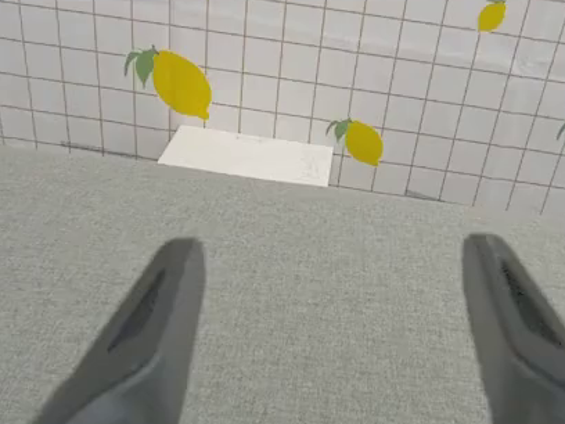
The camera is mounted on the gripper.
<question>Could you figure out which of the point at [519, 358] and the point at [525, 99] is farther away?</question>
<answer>point at [525, 99]</answer>
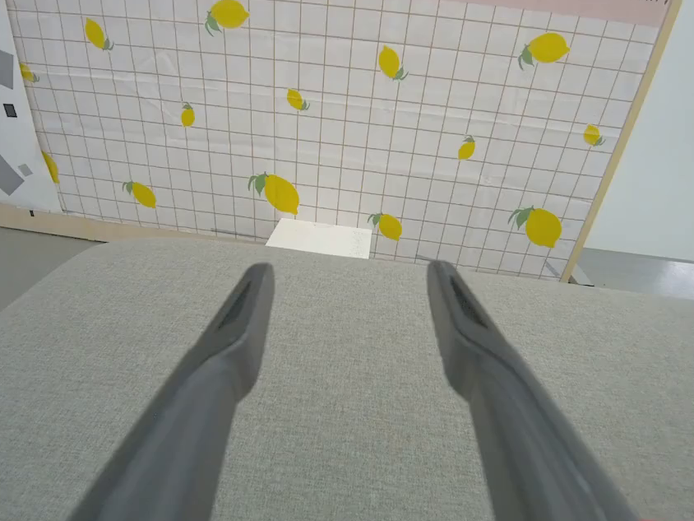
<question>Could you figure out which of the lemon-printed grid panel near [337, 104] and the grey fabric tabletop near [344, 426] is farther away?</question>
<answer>lemon-printed grid panel</answer>
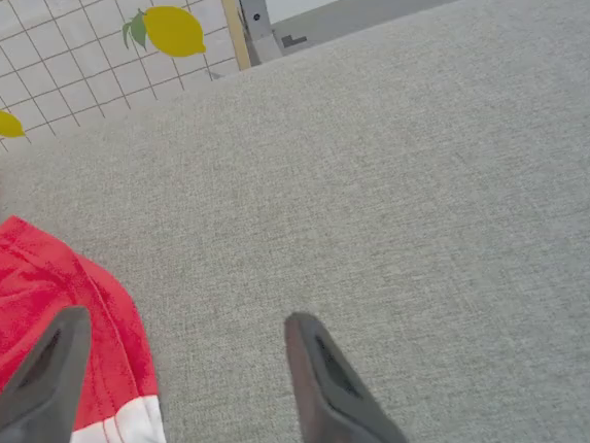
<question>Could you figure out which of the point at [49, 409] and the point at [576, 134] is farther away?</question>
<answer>point at [576, 134]</answer>
